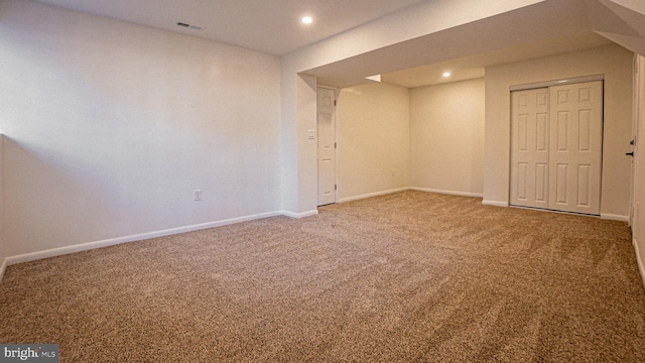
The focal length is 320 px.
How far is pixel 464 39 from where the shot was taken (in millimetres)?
3254

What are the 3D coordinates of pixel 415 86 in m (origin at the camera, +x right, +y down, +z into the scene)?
(2.20, -2.25, 7.61)

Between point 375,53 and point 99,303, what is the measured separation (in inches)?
139

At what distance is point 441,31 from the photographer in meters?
3.06

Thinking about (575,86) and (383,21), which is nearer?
(383,21)

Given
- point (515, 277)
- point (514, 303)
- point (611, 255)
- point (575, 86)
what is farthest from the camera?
point (575, 86)

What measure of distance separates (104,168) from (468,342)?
3.73 m

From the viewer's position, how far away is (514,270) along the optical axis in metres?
2.71

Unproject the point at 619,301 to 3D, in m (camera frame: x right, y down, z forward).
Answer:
(1.97, 0.80, 2.13)

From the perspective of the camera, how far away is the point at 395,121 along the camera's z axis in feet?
24.9

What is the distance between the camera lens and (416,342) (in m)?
1.72

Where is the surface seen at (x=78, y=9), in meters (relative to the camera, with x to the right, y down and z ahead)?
(-2.45, -1.72, 3.23)

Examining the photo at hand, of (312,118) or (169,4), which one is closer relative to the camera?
(169,4)

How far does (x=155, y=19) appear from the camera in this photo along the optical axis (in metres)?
3.52

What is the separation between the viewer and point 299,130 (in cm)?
490

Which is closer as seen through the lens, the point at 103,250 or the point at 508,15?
the point at 508,15

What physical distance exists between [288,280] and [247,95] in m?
3.02

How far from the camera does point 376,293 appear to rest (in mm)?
2312

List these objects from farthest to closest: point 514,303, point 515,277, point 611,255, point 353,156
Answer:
point 353,156
point 611,255
point 515,277
point 514,303

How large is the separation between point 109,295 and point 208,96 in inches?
108

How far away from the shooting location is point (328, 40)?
4.20 meters

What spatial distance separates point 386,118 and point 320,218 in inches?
137

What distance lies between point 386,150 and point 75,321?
252 inches
